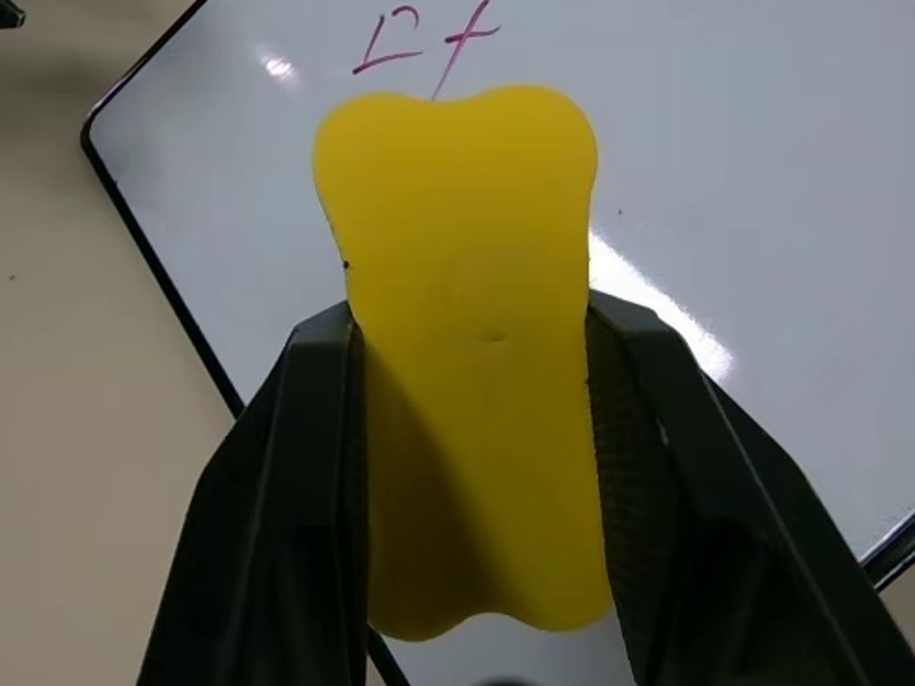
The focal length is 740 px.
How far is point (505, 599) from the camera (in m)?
0.085
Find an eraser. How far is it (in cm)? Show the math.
Pixel: (464, 388)
Endpoints: (452, 100), (481, 614)
Size in the image = √((481 − 452)² + (614 − 100)²) = 515 px
Physical size ≈ 6.2 cm
Distance from the camera = focal length × physical size / size in the image = 740 × 6.2 / 515 = 8.9 cm
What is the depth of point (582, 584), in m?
0.085
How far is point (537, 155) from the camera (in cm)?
9.2
